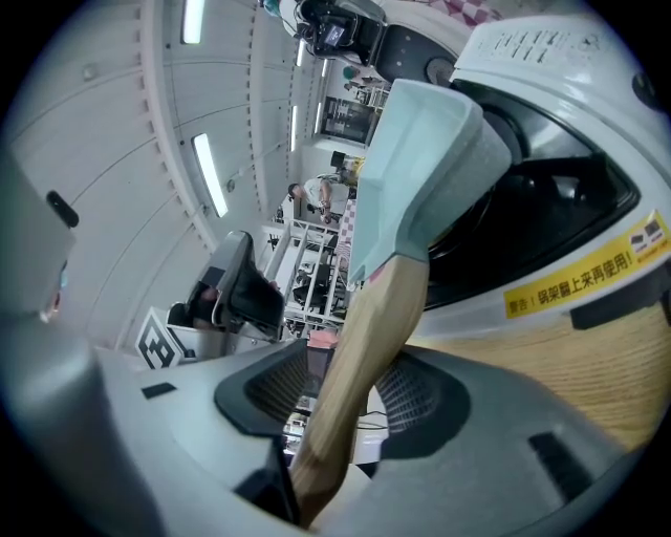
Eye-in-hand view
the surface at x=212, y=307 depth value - 12.9 cm.
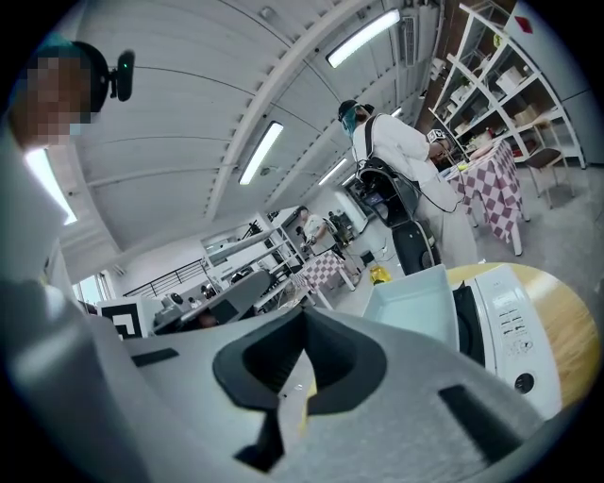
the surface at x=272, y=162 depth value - 288.5 cm.
